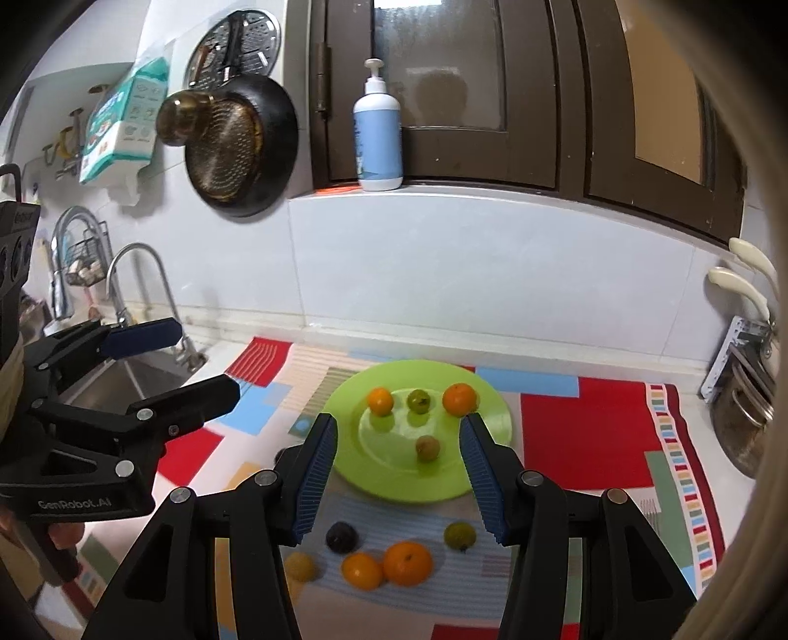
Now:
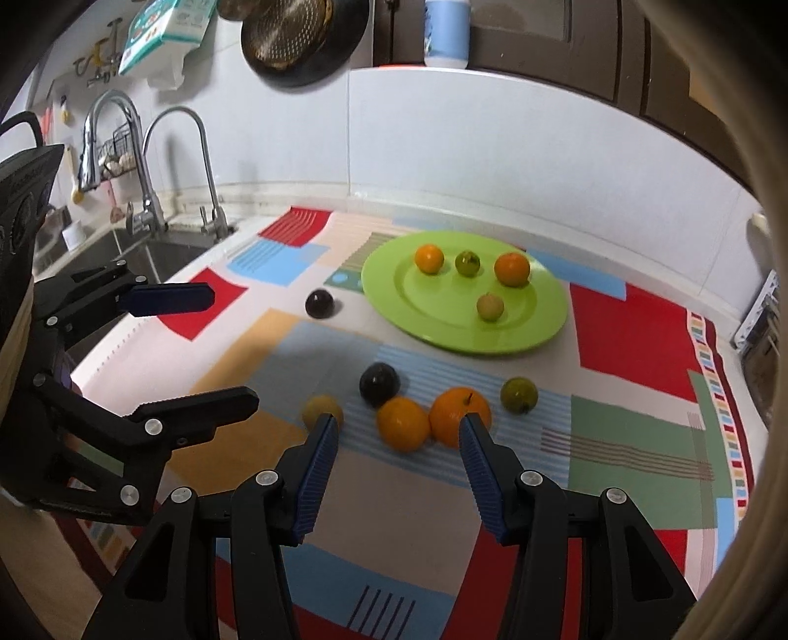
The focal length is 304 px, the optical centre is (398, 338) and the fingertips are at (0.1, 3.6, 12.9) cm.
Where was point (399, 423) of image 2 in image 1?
[358, 574]
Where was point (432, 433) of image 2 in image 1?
[385, 577]
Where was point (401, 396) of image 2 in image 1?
[358, 550]
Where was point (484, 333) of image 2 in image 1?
[429, 480]
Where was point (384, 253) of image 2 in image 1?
[342, 394]
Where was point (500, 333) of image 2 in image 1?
[443, 476]
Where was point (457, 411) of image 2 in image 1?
[402, 563]
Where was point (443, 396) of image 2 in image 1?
[393, 547]
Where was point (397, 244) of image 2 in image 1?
[354, 382]
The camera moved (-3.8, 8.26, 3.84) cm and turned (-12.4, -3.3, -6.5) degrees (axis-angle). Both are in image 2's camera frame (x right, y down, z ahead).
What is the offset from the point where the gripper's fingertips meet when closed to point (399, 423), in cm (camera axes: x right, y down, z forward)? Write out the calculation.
Same point in image 1: (358, 574)
Lens distortion: too large to triangulate
Estimated depth: about 17.5 cm
Right of the camera = (x - centre x) * depth / focal length = (399 - 398) * 17.5 / 304 = 0.1 cm
Down from the camera = (y - centre y) * depth / focal length = (423 - 338) * 17.5 / 304 = 4.9 cm
Offset = (right, down, depth) - fingertips = (0.1, 4.9, 17.5) - (0.1, 3.6, 12.9) = (0.0, 1.3, 4.6) cm
Would closing now pinch that exact spot? no
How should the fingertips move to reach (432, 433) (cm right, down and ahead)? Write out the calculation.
Same point in image 1: (385, 577)
Lens distortion: too large to triangulate
Estimated depth: about 18.2 cm
Right of the camera: about 2.1 cm
Down from the camera: about 5.9 cm
Offset = (right, down, depth) - fingertips = (2.1, 5.9, 18.2) - (0.1, 3.6, 12.9) = (2.0, 2.3, 5.3) cm
Would closing now pinch that exact spot? no
